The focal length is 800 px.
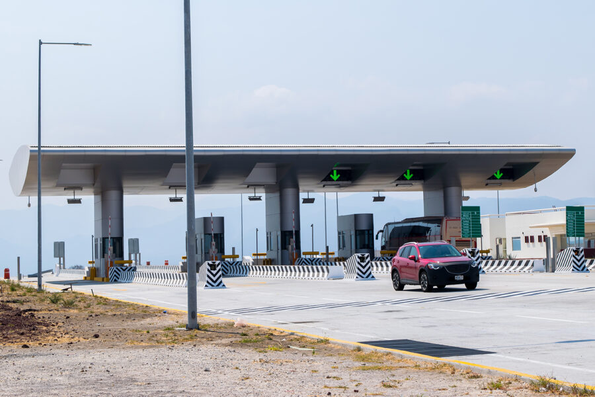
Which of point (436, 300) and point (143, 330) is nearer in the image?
point (143, 330)

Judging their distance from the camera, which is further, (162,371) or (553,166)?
(553,166)

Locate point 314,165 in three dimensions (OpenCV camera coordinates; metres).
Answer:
(1.04, -2.07, 49.66)

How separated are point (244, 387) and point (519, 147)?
43621 millimetres

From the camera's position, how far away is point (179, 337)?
44.9ft

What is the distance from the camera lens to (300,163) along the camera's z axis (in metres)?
49.0

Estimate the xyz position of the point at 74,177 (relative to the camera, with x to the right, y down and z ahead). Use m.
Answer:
(-13.82, -1.29, 49.66)

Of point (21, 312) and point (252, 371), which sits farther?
point (21, 312)

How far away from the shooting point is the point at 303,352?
1117 centimetres

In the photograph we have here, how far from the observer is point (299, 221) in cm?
5484

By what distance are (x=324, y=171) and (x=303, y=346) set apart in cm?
3962

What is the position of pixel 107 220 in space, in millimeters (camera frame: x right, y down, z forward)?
(-12228, 1425, 51594)

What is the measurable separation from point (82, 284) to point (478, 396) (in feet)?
120

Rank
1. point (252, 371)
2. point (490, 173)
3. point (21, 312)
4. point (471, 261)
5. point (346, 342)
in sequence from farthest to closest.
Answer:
point (490, 173) → point (471, 261) → point (21, 312) → point (346, 342) → point (252, 371)

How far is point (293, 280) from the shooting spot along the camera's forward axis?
1610 inches

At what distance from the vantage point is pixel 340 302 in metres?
21.7

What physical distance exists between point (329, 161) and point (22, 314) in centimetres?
3111

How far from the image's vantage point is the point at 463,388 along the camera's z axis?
8.05 meters

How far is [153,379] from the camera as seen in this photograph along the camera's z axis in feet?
29.6

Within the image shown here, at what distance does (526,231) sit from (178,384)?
71856mm

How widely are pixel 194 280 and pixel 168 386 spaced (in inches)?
285

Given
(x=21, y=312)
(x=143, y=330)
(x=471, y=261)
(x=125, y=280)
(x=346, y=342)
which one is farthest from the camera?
(x=125, y=280)

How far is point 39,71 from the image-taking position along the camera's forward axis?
34.9 m
